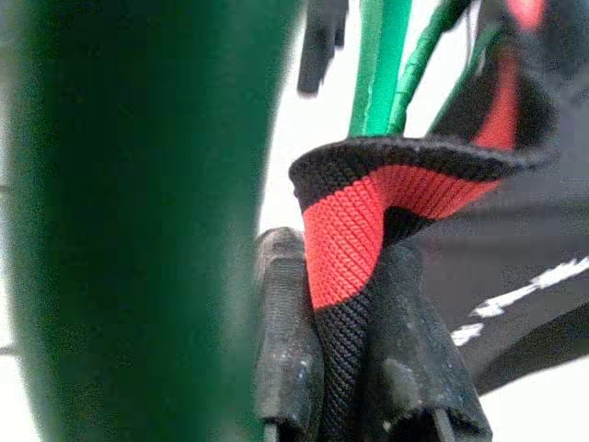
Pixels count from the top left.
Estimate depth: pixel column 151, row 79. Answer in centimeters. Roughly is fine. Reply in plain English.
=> The photo places pixel column 151, row 79 at a depth of 7 centimeters.
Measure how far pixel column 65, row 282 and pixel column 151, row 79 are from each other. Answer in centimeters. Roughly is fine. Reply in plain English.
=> The vector from pixel column 65, row 282 to pixel column 151, row 79 has a length of 4 centimeters.
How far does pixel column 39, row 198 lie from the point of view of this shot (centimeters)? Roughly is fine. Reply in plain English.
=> Relative to the camera, pixel column 39, row 198 sits at a depth of 7 centimeters.
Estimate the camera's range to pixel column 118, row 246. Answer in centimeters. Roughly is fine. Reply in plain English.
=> The camera is separated from pixel column 118, row 246 by 7 centimeters.
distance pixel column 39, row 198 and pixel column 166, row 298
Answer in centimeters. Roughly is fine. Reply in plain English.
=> A string stretched from pixel column 39, row 198 to pixel column 166, row 298 would measure 3 centimeters.
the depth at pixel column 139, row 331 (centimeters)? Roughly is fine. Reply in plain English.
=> From where the picture was taken, pixel column 139, row 331 is about 7 centimeters away.
